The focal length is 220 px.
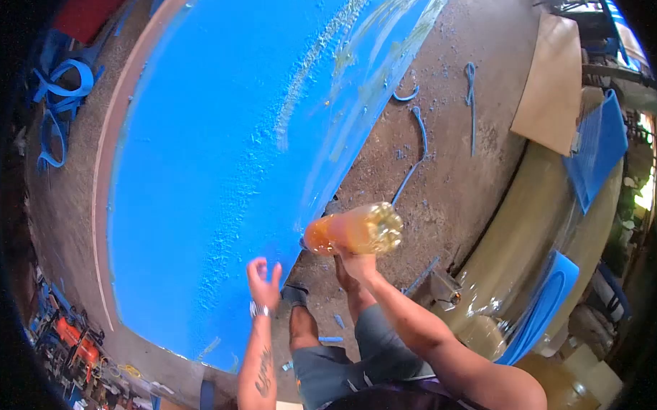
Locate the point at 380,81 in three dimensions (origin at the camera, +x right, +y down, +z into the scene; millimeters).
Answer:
(124, -304, 470)

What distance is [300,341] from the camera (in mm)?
653

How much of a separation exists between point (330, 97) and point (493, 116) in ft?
3.651

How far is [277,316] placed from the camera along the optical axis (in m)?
1.099

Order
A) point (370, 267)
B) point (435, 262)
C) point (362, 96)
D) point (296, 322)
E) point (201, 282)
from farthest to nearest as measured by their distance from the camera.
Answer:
point (435, 262), point (296, 322), point (201, 282), point (362, 96), point (370, 267)

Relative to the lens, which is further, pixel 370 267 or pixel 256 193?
pixel 256 193

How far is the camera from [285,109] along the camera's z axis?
1.479 ft

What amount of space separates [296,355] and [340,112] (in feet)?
2.347

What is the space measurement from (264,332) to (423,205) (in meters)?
0.929

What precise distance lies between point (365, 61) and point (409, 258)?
1.009 metres

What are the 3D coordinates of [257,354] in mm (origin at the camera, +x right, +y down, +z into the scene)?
(-143, 292, 342)

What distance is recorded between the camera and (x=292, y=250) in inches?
22.42

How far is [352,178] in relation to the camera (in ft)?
3.028

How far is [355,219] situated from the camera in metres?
0.347

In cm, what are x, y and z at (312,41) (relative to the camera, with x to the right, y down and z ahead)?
(-4.2, -37.4, 40.3)

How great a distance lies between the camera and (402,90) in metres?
0.835

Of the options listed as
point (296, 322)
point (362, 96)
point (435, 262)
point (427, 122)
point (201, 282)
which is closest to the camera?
point (362, 96)

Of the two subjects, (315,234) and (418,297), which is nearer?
(315,234)

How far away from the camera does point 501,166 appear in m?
1.061

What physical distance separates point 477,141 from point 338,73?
973mm

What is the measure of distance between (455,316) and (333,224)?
4.260 feet

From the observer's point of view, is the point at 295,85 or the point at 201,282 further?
the point at 201,282

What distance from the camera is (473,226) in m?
1.161
